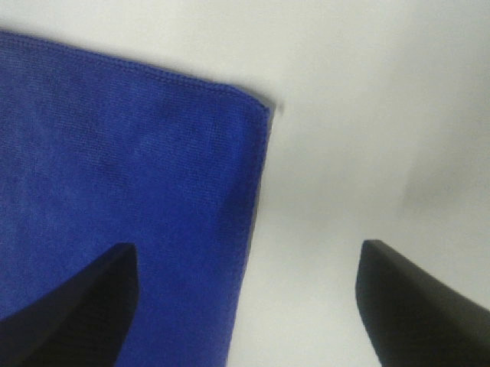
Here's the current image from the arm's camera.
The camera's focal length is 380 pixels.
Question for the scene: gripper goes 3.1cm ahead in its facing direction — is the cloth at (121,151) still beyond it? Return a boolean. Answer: true
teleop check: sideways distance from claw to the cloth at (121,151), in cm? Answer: left 5.8cm
